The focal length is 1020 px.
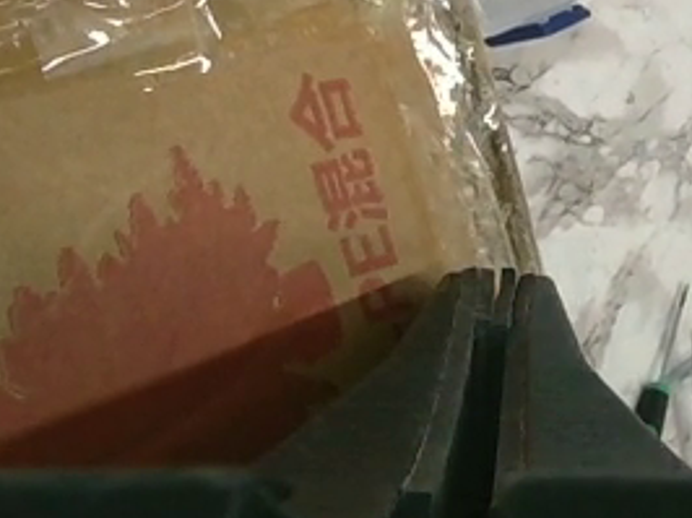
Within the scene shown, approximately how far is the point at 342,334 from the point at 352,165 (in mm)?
22

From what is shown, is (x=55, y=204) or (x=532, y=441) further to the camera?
(x=55, y=204)

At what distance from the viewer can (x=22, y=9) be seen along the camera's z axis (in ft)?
0.36

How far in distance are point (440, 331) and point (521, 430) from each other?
3.0cm

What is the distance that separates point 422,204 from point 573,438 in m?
0.07

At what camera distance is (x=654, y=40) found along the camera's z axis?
41.2 cm

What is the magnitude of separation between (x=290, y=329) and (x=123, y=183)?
28 mm

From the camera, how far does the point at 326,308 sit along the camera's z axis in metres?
0.13

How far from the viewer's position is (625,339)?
0.39m

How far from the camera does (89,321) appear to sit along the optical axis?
0.11 m

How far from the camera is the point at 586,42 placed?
38.0 centimetres

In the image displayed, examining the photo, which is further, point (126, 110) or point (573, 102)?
point (573, 102)

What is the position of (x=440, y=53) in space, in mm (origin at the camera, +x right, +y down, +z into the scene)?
(14, -30, 149)

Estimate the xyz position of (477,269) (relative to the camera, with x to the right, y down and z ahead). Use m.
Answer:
(0.018, 0.001, 0.142)

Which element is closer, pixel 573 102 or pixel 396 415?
pixel 396 415

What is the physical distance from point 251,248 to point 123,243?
0.02m

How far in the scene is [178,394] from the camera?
0.12 metres

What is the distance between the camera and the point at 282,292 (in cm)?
12.9

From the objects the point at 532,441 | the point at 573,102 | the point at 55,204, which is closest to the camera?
the point at 532,441

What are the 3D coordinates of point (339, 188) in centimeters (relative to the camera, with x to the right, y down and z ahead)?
(-0.1, -0.9, 13.6)

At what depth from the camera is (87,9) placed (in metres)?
0.11

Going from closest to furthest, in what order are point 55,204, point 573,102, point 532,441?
point 532,441 → point 55,204 → point 573,102

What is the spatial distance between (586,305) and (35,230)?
0.962 ft
